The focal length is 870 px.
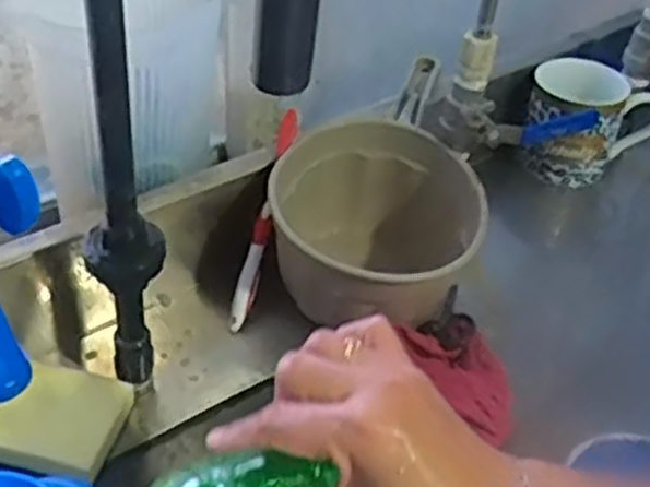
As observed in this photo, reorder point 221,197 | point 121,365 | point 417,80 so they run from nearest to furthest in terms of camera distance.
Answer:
1. point 121,365
2. point 221,197
3. point 417,80

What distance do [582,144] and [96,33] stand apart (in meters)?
0.535

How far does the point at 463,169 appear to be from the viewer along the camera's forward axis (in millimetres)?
720

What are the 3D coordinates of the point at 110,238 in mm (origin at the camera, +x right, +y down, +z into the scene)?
(-135, -3, 543)

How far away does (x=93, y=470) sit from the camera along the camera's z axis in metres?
0.578

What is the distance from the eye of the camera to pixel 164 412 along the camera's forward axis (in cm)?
66.9

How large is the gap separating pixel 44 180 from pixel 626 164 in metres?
0.577

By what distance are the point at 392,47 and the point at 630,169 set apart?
0.280 metres

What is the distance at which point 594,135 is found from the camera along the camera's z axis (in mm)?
841

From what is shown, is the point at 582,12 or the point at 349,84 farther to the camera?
the point at 582,12

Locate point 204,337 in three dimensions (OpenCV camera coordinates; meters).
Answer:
(-0.097, 0.077, 0.701)

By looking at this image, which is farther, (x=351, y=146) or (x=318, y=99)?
(x=318, y=99)

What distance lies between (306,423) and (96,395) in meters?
0.292

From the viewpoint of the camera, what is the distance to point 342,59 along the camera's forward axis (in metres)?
0.837

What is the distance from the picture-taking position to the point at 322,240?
751mm

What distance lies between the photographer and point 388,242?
774 millimetres

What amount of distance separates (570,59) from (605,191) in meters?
0.139

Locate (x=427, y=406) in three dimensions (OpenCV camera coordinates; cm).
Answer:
(4.5, 7.2, 38.3)

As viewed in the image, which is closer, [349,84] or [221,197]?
[221,197]

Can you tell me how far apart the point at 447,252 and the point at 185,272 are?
22.6cm

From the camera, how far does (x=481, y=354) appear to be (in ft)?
2.234

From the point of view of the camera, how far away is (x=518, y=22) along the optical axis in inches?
45.45

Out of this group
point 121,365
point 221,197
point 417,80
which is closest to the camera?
point 121,365
